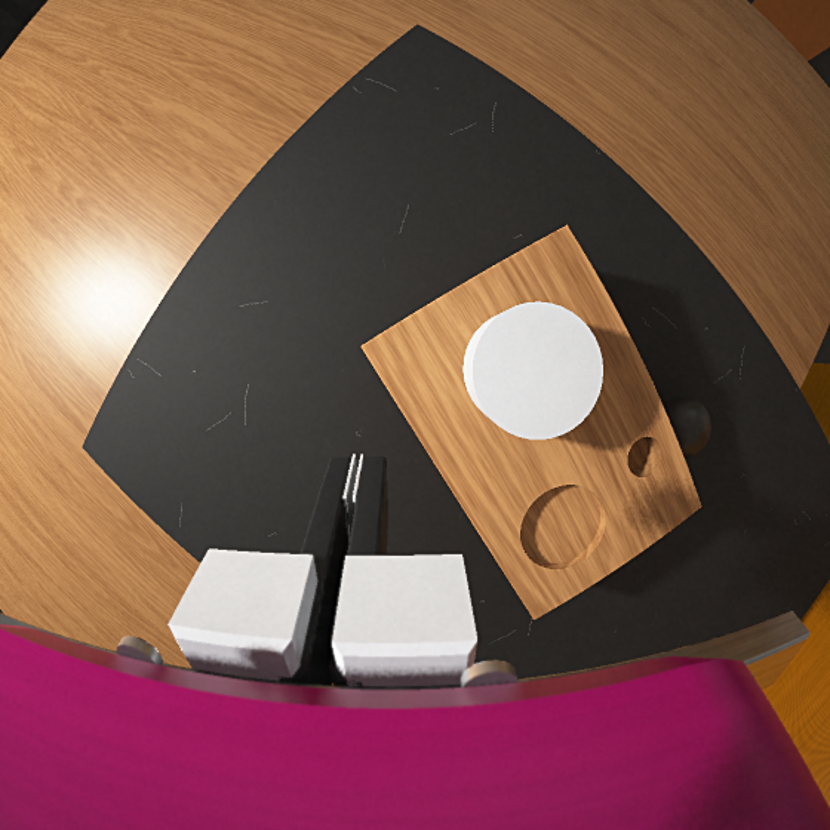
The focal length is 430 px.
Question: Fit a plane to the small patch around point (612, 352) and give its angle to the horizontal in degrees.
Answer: 0°.

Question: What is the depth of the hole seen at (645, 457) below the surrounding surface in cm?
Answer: 1.2 cm.

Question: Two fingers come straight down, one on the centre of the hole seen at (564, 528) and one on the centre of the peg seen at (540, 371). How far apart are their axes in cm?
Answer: 6.8 cm.

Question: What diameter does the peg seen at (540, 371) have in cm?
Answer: 4.5 cm.

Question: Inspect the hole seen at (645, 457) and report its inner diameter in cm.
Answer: 1.8 cm.

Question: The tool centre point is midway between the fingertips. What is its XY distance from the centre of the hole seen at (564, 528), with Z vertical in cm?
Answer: 8.4 cm.

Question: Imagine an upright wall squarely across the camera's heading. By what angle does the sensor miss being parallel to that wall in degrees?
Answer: 82°.

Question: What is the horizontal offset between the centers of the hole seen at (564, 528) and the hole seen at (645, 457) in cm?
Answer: 4.6 cm.

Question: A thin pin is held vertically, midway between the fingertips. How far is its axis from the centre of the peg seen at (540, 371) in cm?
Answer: 5.7 cm.

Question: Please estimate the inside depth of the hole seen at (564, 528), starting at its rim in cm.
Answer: 0.6 cm.

